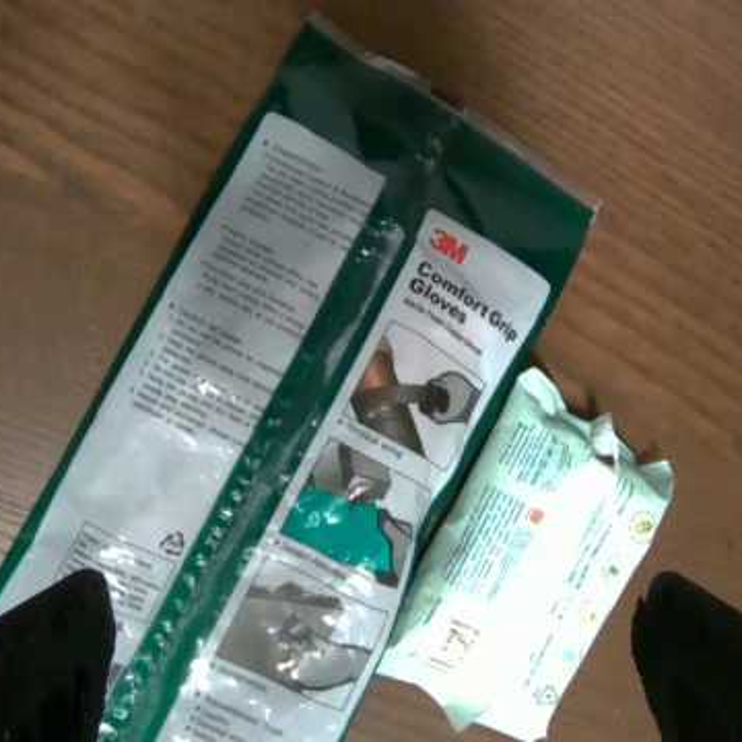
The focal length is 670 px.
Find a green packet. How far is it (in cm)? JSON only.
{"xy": [289, 421], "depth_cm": 23.9}
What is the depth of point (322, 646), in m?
0.242
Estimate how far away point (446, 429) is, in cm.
25.1
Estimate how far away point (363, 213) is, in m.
0.247
